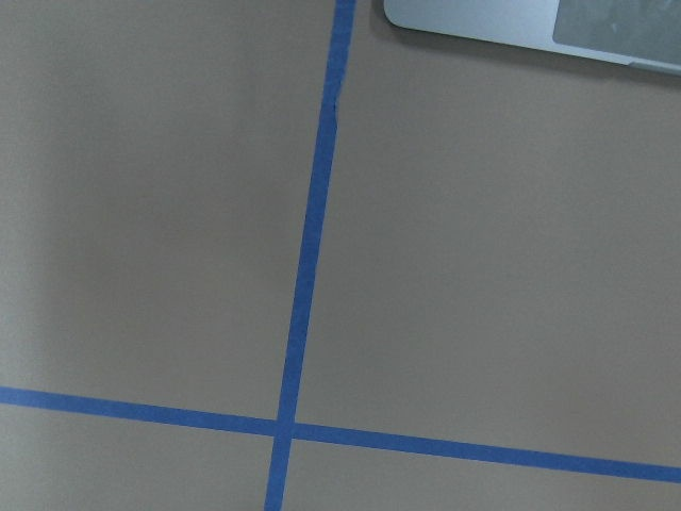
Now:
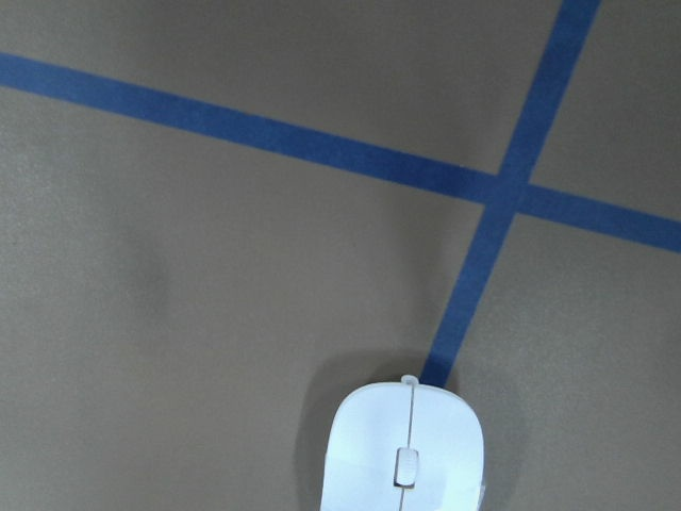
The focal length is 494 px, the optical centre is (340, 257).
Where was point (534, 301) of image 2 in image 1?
[316, 487]
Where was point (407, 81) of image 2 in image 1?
[219, 378]
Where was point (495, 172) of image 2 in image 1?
[276, 418]
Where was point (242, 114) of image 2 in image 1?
[132, 403]
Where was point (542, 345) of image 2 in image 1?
out of view
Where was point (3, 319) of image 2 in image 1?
out of view
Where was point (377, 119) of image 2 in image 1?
[206, 398]
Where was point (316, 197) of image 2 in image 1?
[179, 442]
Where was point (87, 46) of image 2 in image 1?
[46, 377]
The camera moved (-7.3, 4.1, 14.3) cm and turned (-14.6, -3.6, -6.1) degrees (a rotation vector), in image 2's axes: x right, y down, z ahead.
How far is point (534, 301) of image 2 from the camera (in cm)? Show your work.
Same point in image 1: (316, 487)
Lens distortion: small
Without the rotation = (316, 487) rotated by (14.6, 3.6, 6.1) degrees = (332, 345)
Parallax in x = 332 - 534 = -202 px
Pixels from centre = 332 - 340 = -8 px
Depth = (focal length · move right - pixels from centre · move ahead) / parallax = (494 · (-7.3) - (-8) · 14.3) / (-202) = (-3606.2 - (-114.4)) / (-202) = -3491.8 / (-202) = 17.3 cm
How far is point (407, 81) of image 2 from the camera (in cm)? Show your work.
Same point in image 1: (219, 378)
Lens distortion: small
Without the rotation = (219, 378) rotated by (14.6, 3.6, 6.1) degrees = (249, 238)
Parallax in x = 249 - 407 = -158 px
Pixels from centre = 249 - 340 = -91 px
Depth = (focal length · move right - pixels from centre · move ahead) / parallax = (494 · (-7.3) - (-91) · 14.3) / (-158) = (-3606.2 - (-1301.3)) / (-158) = -2304.9 / (-158) = 14.6 cm
